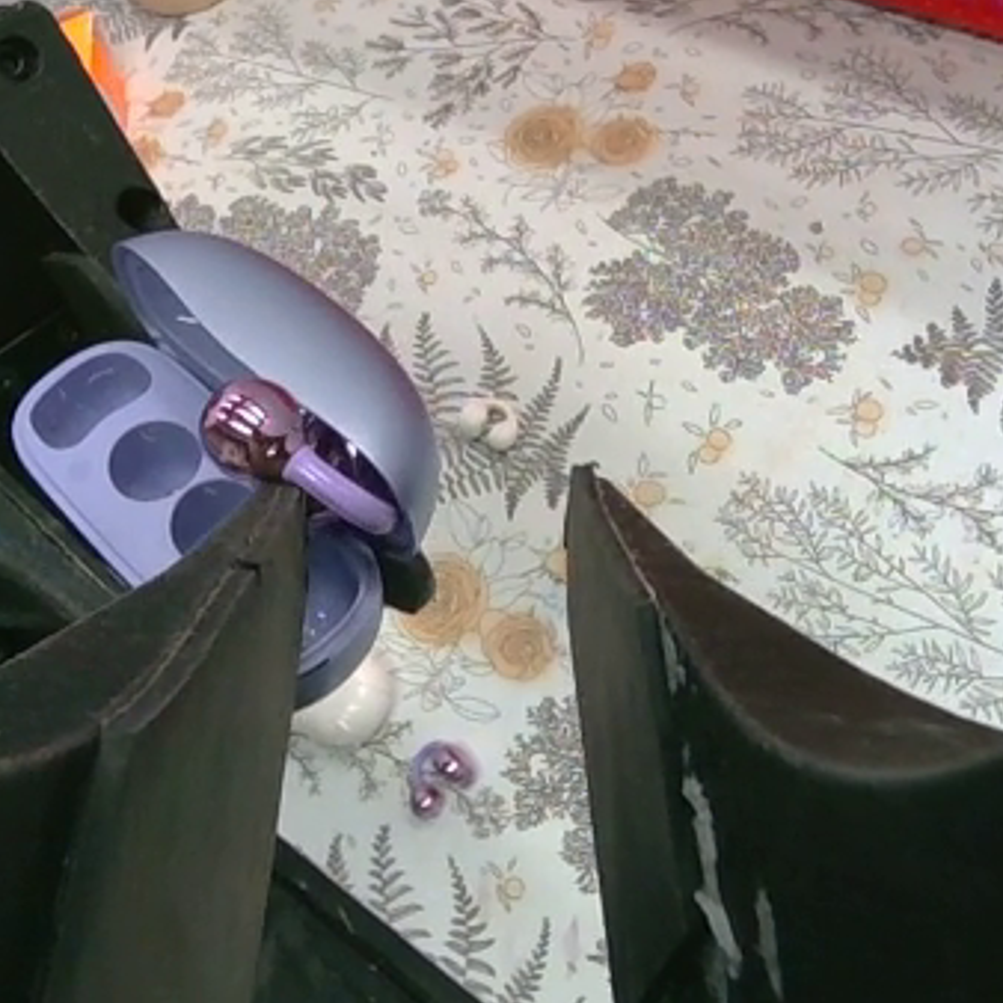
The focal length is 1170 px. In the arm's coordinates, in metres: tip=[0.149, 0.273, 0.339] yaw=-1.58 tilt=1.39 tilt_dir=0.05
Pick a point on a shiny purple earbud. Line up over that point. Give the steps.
Shiny purple earbud: at (250, 419)
Going straight down, the gripper lands at: (435, 507)
Gap right in the image ≈ -0.019 m
Gap up in the image ≈ 0.008 m
Image right, in the arm's axes = (cos(yaw), sin(yaw)) = (cos(-1.58), sin(-1.58)) = (-0.009, -1.000)
Image up, in the arm's axes = (-sin(yaw), cos(yaw)) = (1.000, -0.009)
Move = gap right × image right + gap up × image up = -0.019 × (-0.009, -1.000) + 0.008 × (1.000, -0.009) = (0.008, 0.019) m
New position = tip + move = (0.149, 0.273) + (0.008, 0.019) = (0.157, 0.292) m
Distance to move = √(0.008² + 0.019²) = 0.021 m
Lined up already (within 0.02 m)? 0.021 ≥ 0.02, so no
